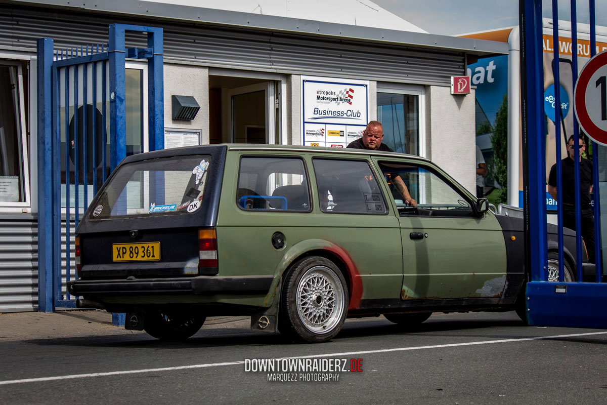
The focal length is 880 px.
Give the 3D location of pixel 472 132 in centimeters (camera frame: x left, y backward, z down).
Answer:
(-304, -1580, -126)

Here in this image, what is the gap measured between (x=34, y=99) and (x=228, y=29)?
310 centimetres

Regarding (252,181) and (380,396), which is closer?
(380,396)

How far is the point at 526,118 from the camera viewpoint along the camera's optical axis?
21.7 feet

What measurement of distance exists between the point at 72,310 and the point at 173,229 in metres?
5.01

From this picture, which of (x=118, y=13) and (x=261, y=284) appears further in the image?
(x=118, y=13)

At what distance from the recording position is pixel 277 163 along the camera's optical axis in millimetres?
7383

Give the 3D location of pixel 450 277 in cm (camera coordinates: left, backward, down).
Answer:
(-134, -802, 69)

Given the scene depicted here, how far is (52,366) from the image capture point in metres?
6.00

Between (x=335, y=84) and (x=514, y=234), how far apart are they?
20.4 ft

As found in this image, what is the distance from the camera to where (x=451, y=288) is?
805 centimetres

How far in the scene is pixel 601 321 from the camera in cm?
620

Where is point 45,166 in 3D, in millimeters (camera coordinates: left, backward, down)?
(3118, -10609, -431)

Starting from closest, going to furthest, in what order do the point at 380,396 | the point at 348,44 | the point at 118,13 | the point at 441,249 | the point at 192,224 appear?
the point at 380,396
the point at 192,224
the point at 441,249
the point at 118,13
the point at 348,44

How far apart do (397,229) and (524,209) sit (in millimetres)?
1445

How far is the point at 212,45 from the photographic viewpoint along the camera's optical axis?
12.9m

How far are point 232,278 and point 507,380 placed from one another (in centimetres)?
230

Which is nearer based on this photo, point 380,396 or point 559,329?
point 380,396

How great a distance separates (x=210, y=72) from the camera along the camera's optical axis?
13102 millimetres

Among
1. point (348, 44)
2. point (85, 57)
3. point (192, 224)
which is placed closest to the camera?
point (192, 224)

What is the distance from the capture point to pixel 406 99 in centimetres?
1538

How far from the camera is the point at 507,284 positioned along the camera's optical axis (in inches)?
332

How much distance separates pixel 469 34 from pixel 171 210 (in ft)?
46.7
